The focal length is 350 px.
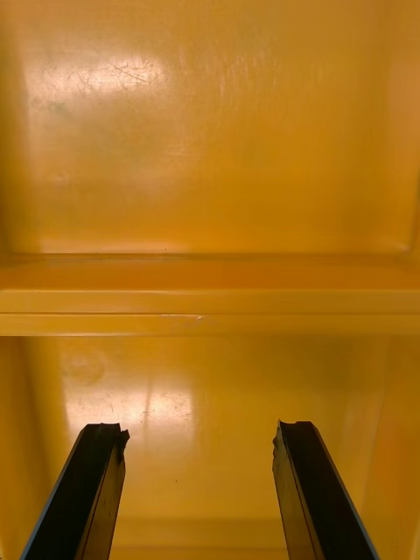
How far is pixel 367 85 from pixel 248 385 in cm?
23.6

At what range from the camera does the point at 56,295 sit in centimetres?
19.7

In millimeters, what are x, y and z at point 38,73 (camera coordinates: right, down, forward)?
(-107, -130, 223)

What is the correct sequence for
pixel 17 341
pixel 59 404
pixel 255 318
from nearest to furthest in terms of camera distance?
pixel 255 318 → pixel 17 341 → pixel 59 404

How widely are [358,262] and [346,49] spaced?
0.138 metres

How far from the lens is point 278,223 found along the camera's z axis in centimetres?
24.8

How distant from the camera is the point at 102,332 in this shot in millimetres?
204

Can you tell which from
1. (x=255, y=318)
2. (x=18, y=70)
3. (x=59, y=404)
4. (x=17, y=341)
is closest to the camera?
(x=255, y=318)

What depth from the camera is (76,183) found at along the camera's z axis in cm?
24.3

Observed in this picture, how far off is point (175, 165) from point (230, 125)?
0.150ft

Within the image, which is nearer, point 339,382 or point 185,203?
point 185,203

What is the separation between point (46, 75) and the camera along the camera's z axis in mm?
223

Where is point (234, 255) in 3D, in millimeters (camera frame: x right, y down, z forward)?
(24, -12, 253)

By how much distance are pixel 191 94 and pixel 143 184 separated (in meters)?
0.067

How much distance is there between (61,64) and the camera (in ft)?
0.726

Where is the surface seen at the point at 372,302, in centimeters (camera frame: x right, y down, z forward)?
(9.7, 1.8, 19.5)

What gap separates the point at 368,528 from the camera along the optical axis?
31.9cm

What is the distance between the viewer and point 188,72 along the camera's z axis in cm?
22.1

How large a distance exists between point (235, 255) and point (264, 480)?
21.8 centimetres

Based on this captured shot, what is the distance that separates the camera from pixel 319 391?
287mm

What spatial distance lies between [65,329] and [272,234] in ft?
0.504

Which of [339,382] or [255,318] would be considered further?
[339,382]

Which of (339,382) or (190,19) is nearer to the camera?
(190,19)
